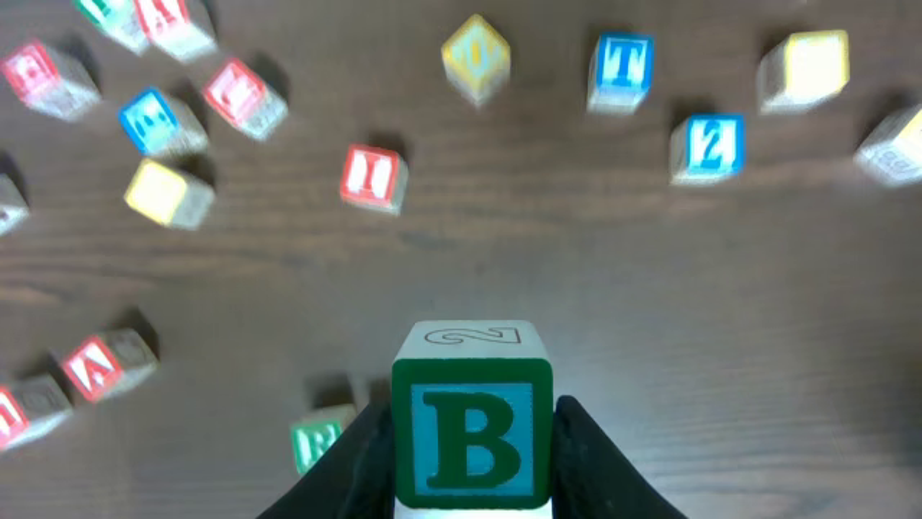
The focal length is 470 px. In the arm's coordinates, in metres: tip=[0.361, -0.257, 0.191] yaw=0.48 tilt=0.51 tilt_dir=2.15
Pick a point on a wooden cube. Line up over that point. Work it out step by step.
Wooden cube: pixel (471, 376)
Where the gripper would land: (459, 425)
Error right in the picture ≈ 0.003 m
Error up in the picture ≈ 0.014 m
Picture right, in the arm's axes = (cos(yaw), sin(yaw)) = (cos(0.48), sin(0.48)) = (0.887, 0.462)
Picture up, in the arm's axes = (-sin(yaw), cos(yaw)) = (-0.462, 0.887)
Move = error right × picture right + error up × picture up = 0.003 × (0.887, 0.462) + 0.014 × (-0.462, 0.887) = (-0.004, 0.014) m
New position = tip + move = (0.361, -0.257) + (-0.004, 0.014) = (0.357, -0.243) m
Distance to move = √((-0.004)² + 0.014²) = 0.015 m
Already lined up (within 0.02 m)? 0.015 < 0.02, so yes
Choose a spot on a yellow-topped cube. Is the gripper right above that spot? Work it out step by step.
Yellow-topped cube: pixel (167, 195)
Where the gripper would land: (459, 425)
Error right in the picture ≈ -0.189 m
Error up in the picture ≈ 0.079 m
Picture right, in the arm's axes = (cos(yaw), sin(yaw)) = (cos(0.48), sin(0.48)) = (0.887, 0.462)
Picture up, in the arm's axes = (-sin(yaw), cos(yaw)) = (-0.462, 0.887)
Move = error right × picture right + error up × picture up = -0.189 × (0.887, 0.462) + 0.079 × (-0.462, 0.887) = (-0.204, -0.017) m
New position = tip + move = (0.361, -0.257) + (-0.204, -0.017) = (0.157, -0.274) m
Distance to move = √((-0.204)² + (-0.017)²) = 0.205 m
Lined up (within 0.02 m)? 0.205 ≥ 0.02, so no
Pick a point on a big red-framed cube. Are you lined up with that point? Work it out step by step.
Big red-framed cube: pixel (372, 188)
Where the gripper would land: (459, 425)
Error right in the picture ≈ -0.062 m
Error up in the picture ≈ 0.083 m
Picture right, in the arm's axes = (cos(yaw), sin(yaw)) = (cos(0.48), sin(0.48)) = (0.887, 0.462)
Picture up, in the arm's axes = (-sin(yaw), cos(yaw)) = (-0.462, 0.887)
Move = error right × picture right + error up × picture up = -0.062 × (0.887, 0.462) + 0.083 × (-0.462, 0.887) = (-0.093, 0.045) m
New position = tip + move = (0.361, -0.257) + (-0.093, 0.045) = (0.268, -0.212) m
Distance to move = √((-0.093)² + 0.045²) = 0.103 m
Lined up (within 0.02 m)? 0.103 ≥ 0.02, so no
